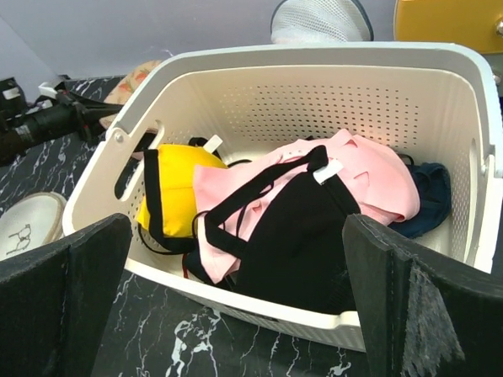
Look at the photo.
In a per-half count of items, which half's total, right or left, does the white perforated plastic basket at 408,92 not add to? left
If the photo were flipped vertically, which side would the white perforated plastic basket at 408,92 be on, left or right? right
